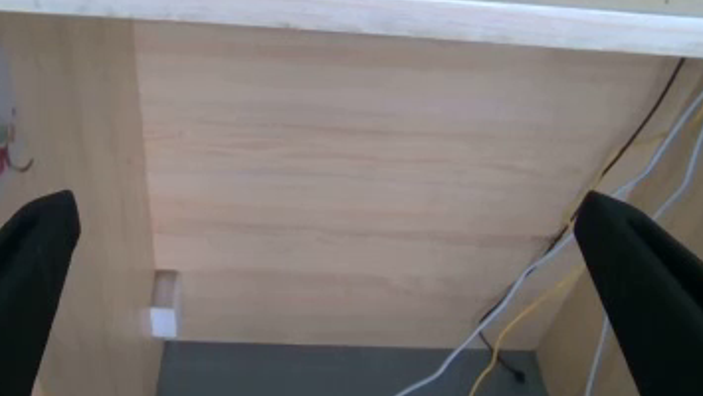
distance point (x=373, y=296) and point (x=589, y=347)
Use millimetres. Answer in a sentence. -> Point (x=373, y=296) and point (x=589, y=347) sit about 365 millimetres from each other.
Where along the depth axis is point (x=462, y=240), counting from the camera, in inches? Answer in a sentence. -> The distance from the camera to point (x=462, y=240) is 42.4 inches.
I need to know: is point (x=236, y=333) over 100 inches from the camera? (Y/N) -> N
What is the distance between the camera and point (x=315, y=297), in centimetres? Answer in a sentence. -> Point (x=315, y=297) lies at roughly 114.6 centimetres from the camera.
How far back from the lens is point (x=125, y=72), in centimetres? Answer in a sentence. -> In this image, the depth of point (x=125, y=72) is roughly 74.1 centimetres.
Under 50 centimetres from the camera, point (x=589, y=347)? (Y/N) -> N
